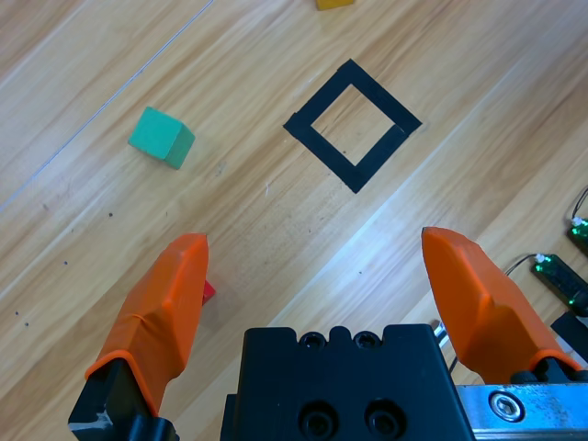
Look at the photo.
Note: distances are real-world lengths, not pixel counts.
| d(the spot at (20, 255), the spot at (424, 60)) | 18 in |
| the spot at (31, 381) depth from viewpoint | 14 in |
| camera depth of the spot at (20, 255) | 14 in |
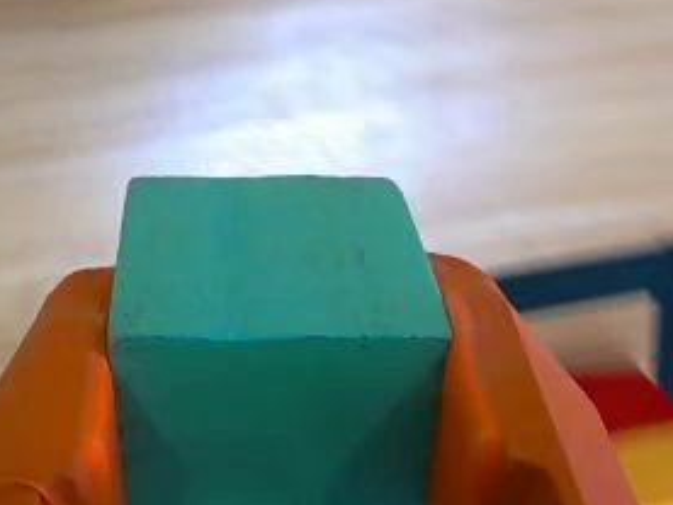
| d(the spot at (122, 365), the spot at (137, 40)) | 7 in |
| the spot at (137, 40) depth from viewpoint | 11 in |
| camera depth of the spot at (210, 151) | 12 in |
